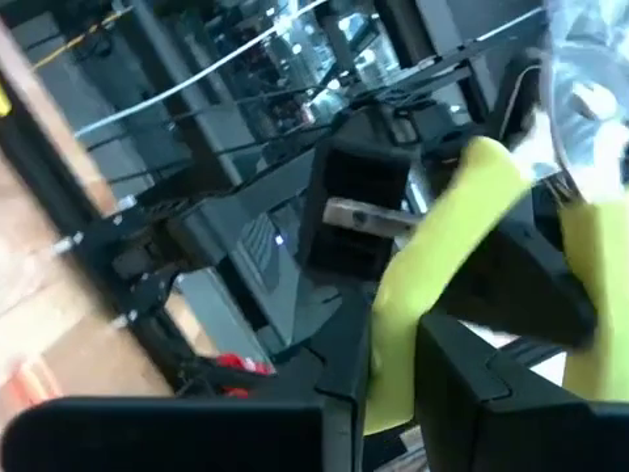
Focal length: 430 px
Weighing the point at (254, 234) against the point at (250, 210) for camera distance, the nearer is the point at (250, 210).
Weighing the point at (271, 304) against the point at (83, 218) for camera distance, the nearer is the point at (83, 218).
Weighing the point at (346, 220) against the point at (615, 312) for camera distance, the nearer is the point at (615, 312).
